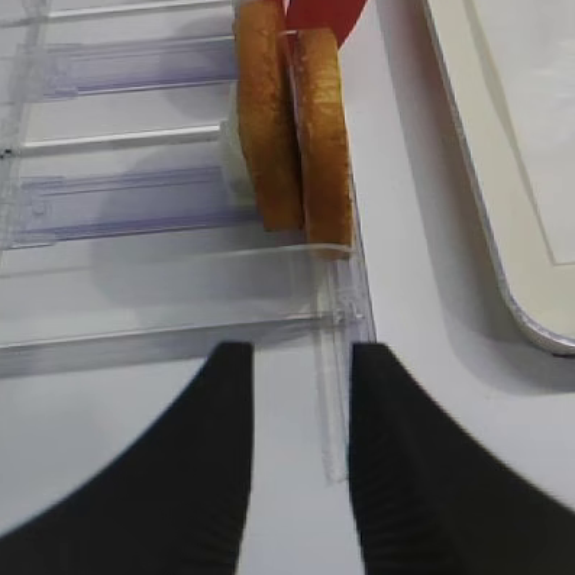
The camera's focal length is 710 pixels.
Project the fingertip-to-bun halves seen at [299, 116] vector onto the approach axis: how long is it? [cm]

~15 centimeters

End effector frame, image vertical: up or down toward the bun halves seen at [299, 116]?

up

